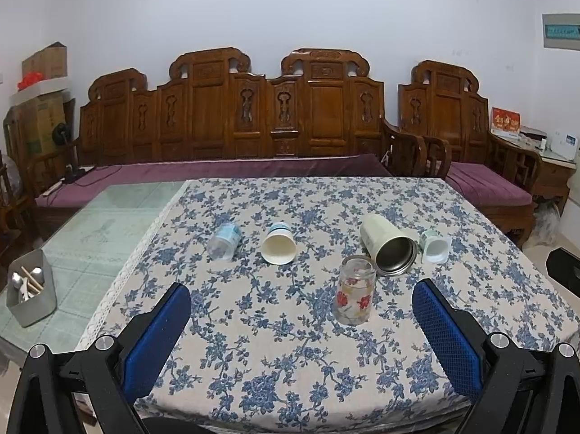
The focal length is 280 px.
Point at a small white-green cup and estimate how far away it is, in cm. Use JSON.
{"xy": [433, 245], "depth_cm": 54.2}
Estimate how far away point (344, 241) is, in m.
0.637
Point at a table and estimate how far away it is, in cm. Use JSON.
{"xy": [285, 389], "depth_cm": 31.2}
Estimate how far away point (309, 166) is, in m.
1.428
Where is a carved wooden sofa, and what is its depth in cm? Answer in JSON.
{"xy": [234, 126], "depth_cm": 155.6}
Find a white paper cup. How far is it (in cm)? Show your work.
Pixel: (278, 245)
Edges: (259, 250), (293, 239)
Size in pixels = √((293 - 259)² + (250 - 239)²) = 36 px
Physical size ≈ 7.3 cm
Depth = focal length · physical size / size in pixels = 280 · 7.3 / 36 = 56.8 cm
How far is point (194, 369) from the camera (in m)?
0.328
